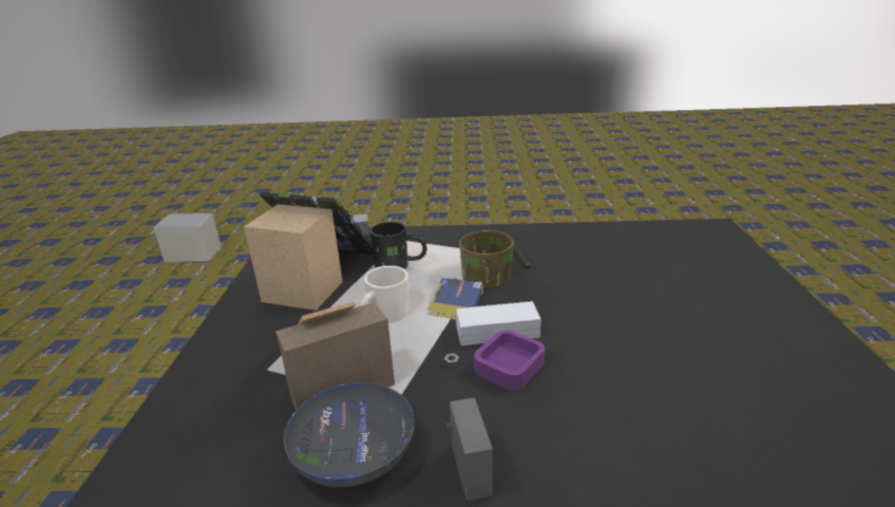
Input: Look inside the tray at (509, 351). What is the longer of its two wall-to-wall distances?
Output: ~74 mm.
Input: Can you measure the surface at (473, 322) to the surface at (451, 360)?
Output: ~74 mm.
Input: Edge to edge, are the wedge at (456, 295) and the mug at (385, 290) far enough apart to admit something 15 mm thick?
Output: Yes.
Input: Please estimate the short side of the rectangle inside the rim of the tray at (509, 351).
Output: ~65 mm.
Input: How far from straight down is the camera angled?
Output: ~62 degrees.
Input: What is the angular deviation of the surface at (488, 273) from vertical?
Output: ~3 degrees.
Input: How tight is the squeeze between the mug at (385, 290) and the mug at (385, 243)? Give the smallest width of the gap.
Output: ~99 mm.
